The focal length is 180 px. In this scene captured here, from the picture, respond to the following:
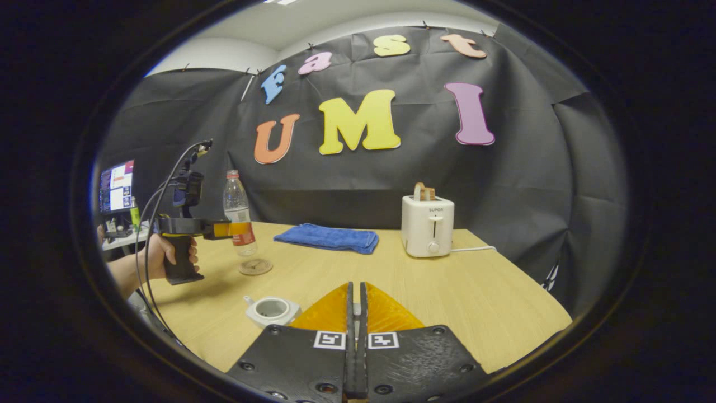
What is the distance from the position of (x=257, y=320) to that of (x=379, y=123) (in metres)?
0.75

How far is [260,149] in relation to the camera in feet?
2.87

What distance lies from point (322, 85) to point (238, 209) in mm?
831

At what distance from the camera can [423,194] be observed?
1.648 feet

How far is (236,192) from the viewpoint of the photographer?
32.6 centimetres

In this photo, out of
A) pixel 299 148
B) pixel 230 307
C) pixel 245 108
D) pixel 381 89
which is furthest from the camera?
pixel 245 108

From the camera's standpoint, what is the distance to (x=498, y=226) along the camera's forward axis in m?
0.53

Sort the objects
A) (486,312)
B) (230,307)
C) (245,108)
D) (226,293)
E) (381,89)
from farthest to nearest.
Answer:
(245,108) → (381,89) → (226,293) → (230,307) → (486,312)

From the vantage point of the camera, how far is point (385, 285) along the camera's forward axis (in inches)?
12.90

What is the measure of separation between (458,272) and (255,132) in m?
1.26

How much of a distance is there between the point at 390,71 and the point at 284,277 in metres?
0.96

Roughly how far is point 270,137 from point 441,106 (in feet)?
2.89

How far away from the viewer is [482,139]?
0.48m

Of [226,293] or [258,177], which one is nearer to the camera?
[226,293]

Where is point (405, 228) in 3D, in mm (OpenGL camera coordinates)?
(139, -78, -538)

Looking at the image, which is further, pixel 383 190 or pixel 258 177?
pixel 258 177

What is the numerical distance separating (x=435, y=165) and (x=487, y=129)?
0.27 meters

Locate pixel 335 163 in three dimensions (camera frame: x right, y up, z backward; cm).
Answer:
(-10.4, 20.4, -73.2)

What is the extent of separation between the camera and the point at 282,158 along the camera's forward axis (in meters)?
0.82

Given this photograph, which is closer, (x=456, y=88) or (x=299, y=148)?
(x=456, y=88)

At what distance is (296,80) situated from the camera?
78.0 centimetres

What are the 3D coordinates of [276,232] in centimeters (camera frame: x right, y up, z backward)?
(-36.3, -12.6, -70.0)

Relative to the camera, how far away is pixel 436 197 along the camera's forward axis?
52.4 centimetres
